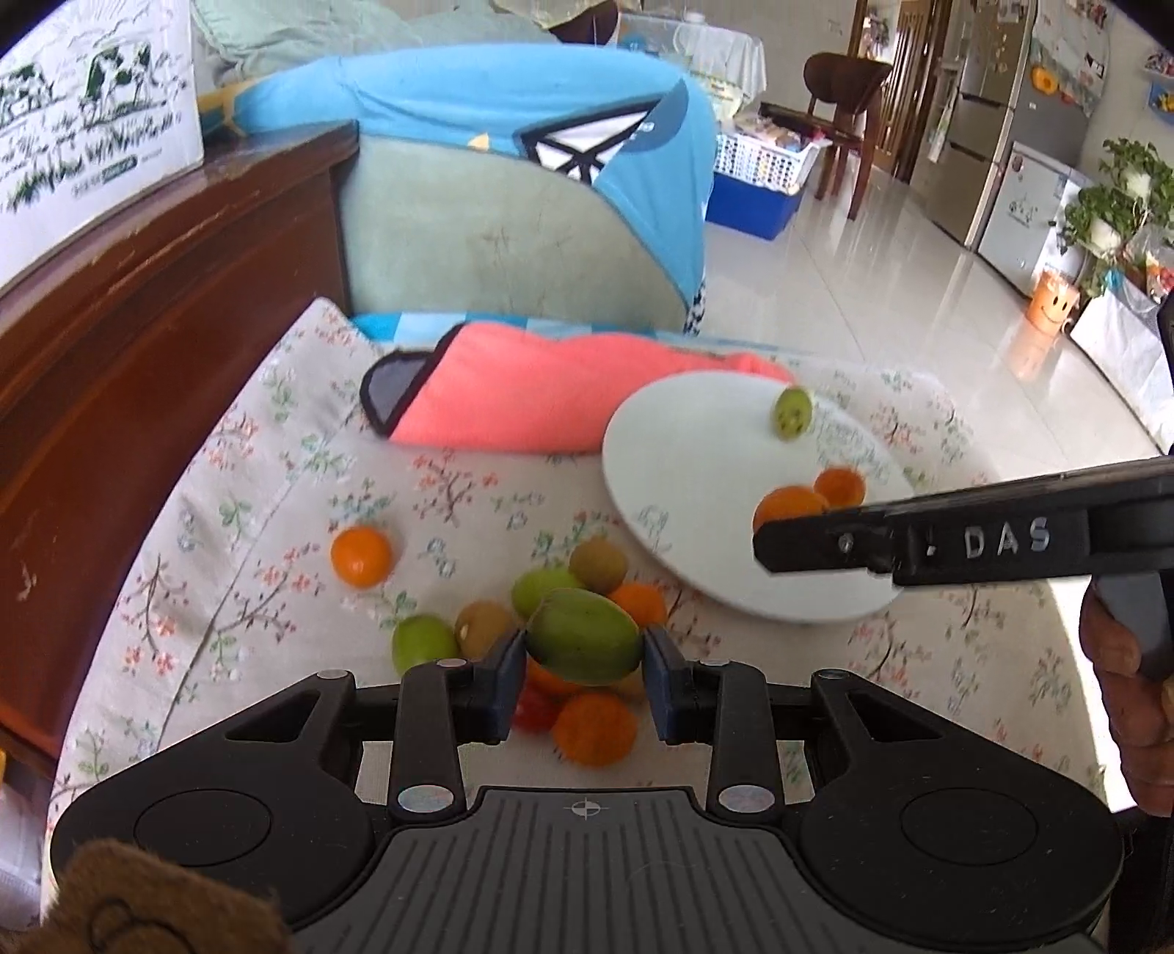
**Question:** The green fruit at (582, 635): how wide? Give it in centimeters. Return JSON.
**Answer:** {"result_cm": 3.2}

**Question:** When you look at this photo, can you tell me which of the two, the green fruit at (582, 635) or the floral tablecloth at (243, 529), is positioned farther away from the camera that took it? Return JSON.
**Answer:** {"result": "floral tablecloth"}

**Question:** need distance the floral tablecloth at (243, 529) to the green fruit at (582, 635)
Give it in centimeters. Return JSON.
**Answer:** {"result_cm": 23.6}

